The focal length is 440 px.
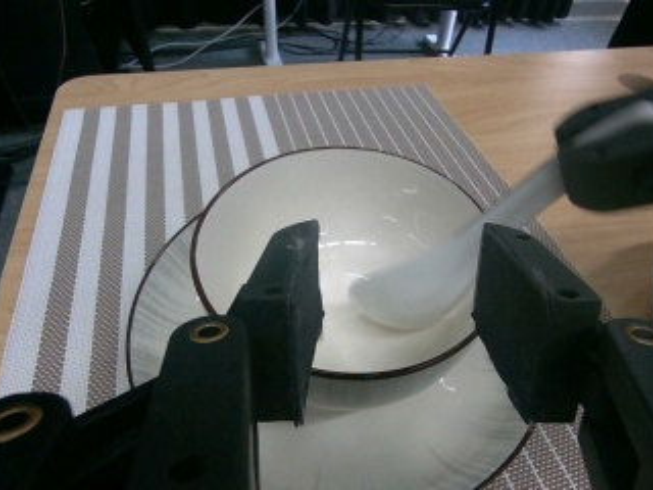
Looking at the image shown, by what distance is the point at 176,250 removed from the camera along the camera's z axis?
21.9 cm

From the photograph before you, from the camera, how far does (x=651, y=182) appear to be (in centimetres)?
11.1

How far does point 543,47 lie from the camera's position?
2011mm

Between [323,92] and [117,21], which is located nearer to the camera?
[323,92]

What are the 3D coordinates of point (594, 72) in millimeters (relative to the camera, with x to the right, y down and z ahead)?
(286, -184, 450)

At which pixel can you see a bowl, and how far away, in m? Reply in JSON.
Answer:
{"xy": [335, 215], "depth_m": 0.211}

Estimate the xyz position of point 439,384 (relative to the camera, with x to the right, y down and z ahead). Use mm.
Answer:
(51, 63, 197)

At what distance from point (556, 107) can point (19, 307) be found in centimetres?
42.8

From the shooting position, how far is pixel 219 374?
2.60 inches

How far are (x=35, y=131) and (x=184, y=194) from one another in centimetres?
130.4

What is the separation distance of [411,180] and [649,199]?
3.93 inches

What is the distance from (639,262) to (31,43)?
4.200 ft

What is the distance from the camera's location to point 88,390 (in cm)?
20.0

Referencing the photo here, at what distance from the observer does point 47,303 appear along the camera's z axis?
23.2 cm

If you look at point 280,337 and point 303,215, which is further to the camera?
point 303,215

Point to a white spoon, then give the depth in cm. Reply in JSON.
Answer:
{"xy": [417, 284], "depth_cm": 18.7}

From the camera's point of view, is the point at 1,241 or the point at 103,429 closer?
the point at 103,429

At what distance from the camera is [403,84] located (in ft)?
1.341

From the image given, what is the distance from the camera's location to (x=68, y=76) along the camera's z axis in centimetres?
117.4
